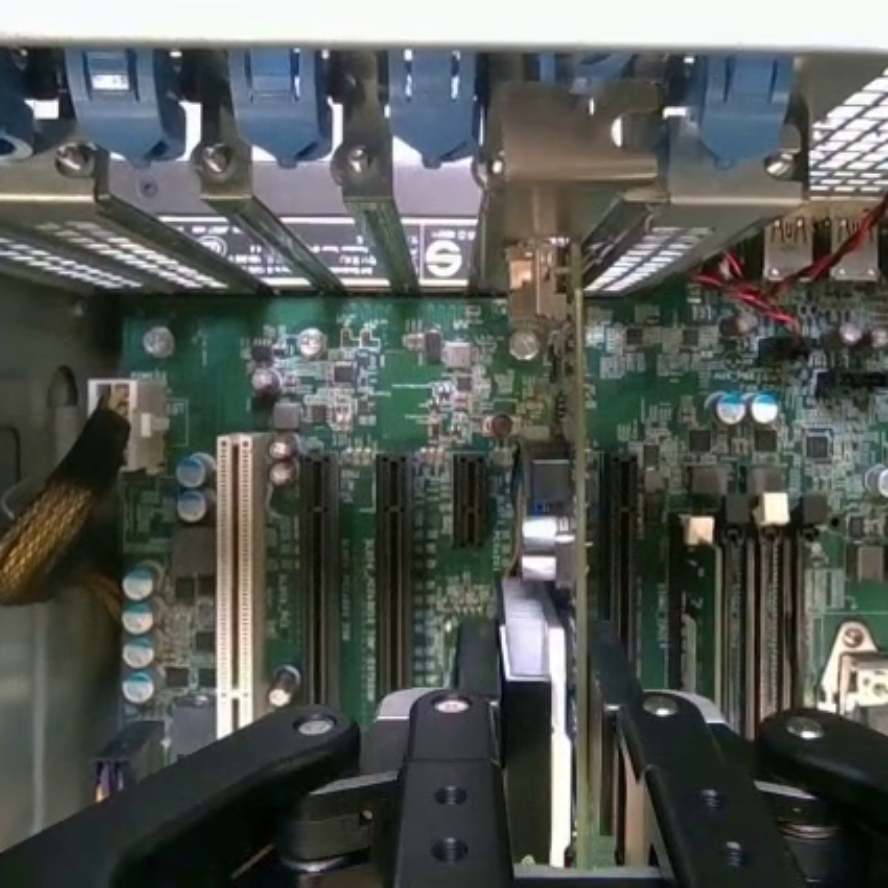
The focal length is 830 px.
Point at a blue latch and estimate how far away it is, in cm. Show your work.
Location: (126, 88)
Endpoints: (73, 109), (179, 102)
Apparent size = sqrt((179 - 73)^2 + (109 - 102)^2) = 106 px
Physical size ≈ 1.3 cm
Depth = focal length * physical size / apparent size = 830 * 1.3 / 106 = 10.2 cm
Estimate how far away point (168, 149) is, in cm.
11.2
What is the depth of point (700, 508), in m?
0.228
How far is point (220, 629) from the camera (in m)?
0.214
